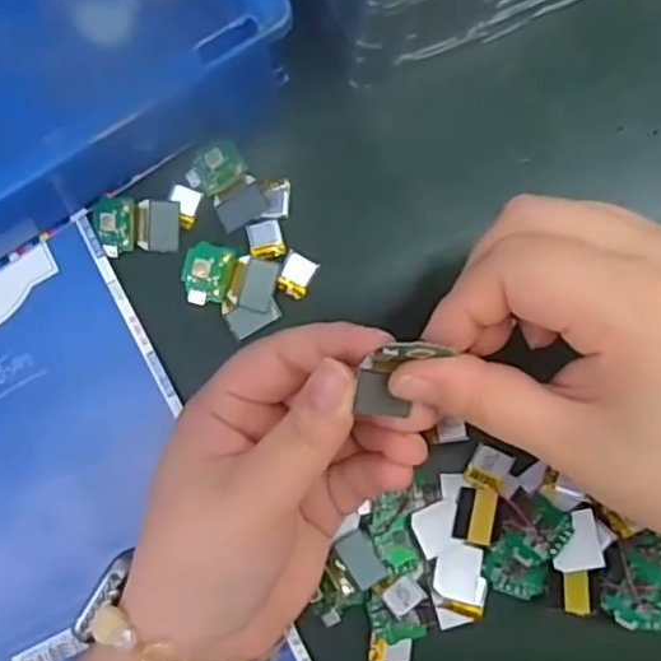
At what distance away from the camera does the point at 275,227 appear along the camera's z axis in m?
0.32

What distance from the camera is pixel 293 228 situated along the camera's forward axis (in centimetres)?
31.6

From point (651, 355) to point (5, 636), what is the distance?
0.28 m

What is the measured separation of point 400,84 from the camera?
0.32 meters

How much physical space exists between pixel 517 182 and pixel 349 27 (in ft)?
0.30

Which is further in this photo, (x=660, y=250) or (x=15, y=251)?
(x=15, y=251)

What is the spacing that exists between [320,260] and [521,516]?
13.0cm

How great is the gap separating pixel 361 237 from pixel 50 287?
137 millimetres

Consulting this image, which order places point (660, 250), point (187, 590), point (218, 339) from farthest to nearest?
1. point (218, 339)
2. point (187, 590)
3. point (660, 250)

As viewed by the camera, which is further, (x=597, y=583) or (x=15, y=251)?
(x=15, y=251)

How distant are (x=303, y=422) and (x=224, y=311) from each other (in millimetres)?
94

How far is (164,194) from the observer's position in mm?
314

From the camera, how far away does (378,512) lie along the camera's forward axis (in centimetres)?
29.8

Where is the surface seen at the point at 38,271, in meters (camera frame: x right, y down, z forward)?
(-0.128, -0.026, 0.314)

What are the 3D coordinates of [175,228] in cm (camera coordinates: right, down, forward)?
(-6.8, -4.4, 31.6)

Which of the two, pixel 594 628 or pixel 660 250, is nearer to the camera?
pixel 660 250

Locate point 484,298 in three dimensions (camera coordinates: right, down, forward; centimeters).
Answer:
(4.3, -0.9, 21.7)

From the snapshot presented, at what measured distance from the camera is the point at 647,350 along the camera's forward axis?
200mm

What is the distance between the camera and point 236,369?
0.845 ft

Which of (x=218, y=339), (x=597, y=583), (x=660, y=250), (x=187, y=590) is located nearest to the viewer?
(x=660, y=250)

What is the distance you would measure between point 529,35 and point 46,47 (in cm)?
21.0

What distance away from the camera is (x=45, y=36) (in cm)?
32.0

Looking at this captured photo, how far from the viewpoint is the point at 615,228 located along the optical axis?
22.0 centimetres
